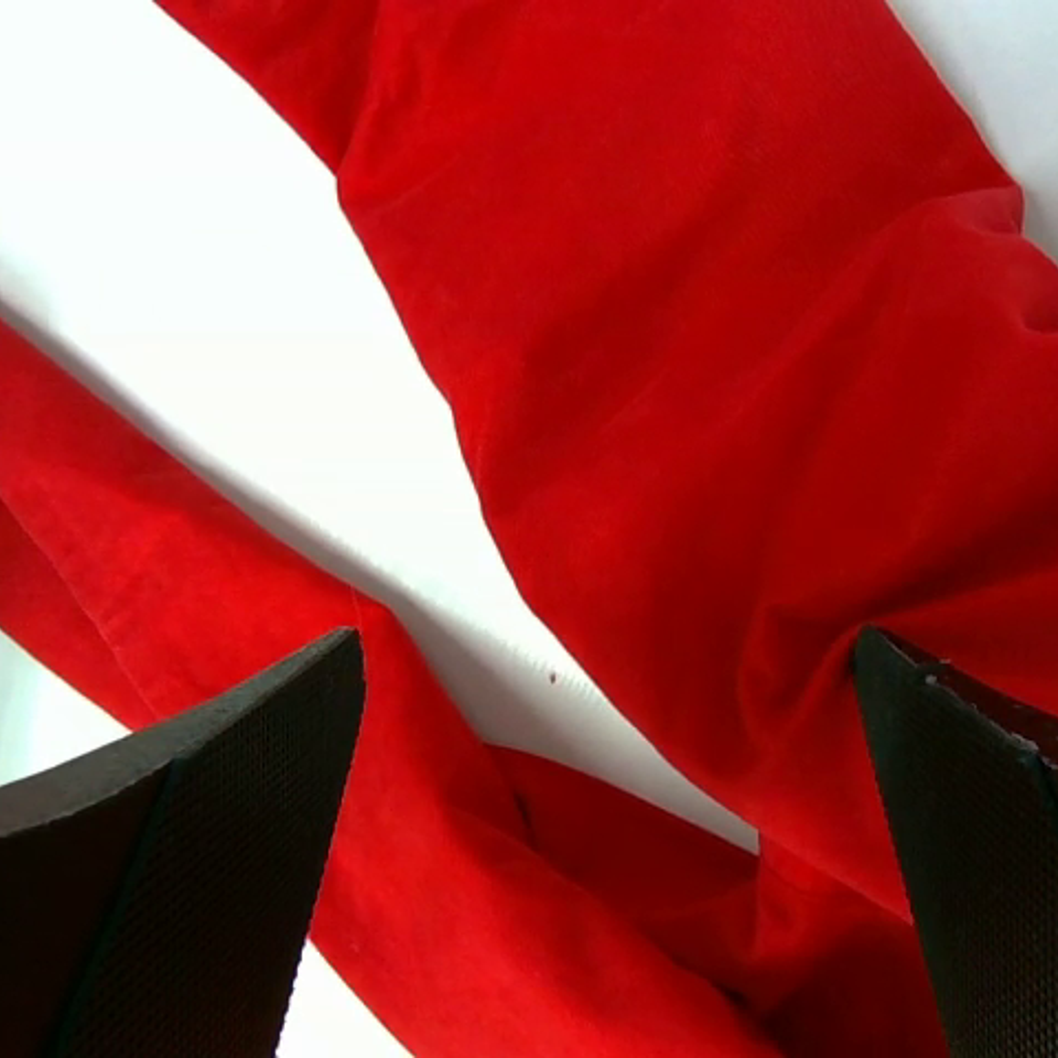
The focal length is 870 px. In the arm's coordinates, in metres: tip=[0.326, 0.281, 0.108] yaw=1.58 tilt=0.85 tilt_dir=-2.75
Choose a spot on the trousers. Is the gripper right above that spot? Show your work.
Trousers: pixel (750, 397)
Going straight down, the gripper lands at: (701, 597)
Error right in the picture ≈ 0.008 m
Error up in the picture ≈ 0.047 m
Picture right, in the arm's axes = (cos(yaw), sin(yaw)) = (cos(1.58), sin(1.58)) = (-0.009, 1.000)
Picture up, in the arm's axes = (-sin(yaw), cos(yaw)) = (-1.000, -0.009)
Move = error right × picture right + error up × picture up = 0.008 × (-0.009, 1.000) + 0.047 × (-1.000, -0.009) = (-0.047, 0.008) m
Target = tip + move = (0.326, 0.281) + (-0.047, 0.008) = (0.279, 0.289) m
Length of the move = √((-0.047)² + 0.008²) = 0.048 m
Lined up (within 0.02 m)? 0.048 ≥ 0.02, so no
